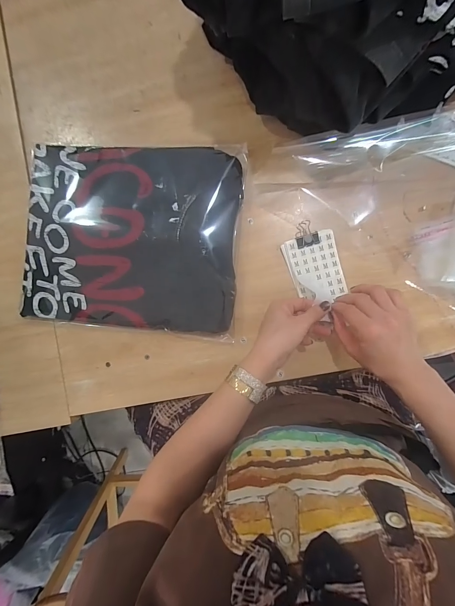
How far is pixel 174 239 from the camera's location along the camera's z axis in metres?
0.42

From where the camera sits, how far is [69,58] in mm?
471

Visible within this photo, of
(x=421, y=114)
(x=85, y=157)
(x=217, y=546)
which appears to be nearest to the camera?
(x=217, y=546)

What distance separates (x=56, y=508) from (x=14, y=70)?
1344 millimetres

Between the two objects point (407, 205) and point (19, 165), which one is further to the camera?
point (19, 165)

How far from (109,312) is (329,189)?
39.0cm

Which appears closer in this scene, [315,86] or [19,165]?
[315,86]

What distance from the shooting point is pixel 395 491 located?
0.664 ft

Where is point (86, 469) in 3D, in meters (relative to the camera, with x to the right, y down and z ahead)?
(-0.641, 0.755, 1.298)

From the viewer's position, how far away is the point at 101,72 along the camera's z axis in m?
0.46

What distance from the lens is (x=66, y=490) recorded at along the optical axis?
1152 millimetres

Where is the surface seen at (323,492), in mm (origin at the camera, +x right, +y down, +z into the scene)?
(72, 142, 214)

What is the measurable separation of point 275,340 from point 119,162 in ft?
1.19

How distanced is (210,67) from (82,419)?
1350mm

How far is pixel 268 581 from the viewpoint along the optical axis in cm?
16.5

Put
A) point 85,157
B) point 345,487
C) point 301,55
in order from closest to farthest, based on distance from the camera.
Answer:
point 345,487, point 301,55, point 85,157

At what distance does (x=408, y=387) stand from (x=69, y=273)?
19.34 inches

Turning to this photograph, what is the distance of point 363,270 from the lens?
0.42 metres

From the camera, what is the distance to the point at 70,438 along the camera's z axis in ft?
4.08

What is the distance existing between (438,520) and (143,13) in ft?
2.35

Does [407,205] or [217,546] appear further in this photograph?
[407,205]

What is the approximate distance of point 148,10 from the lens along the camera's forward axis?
460 mm

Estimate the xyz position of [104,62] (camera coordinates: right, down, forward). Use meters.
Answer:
(-0.198, -0.388, 0.461)
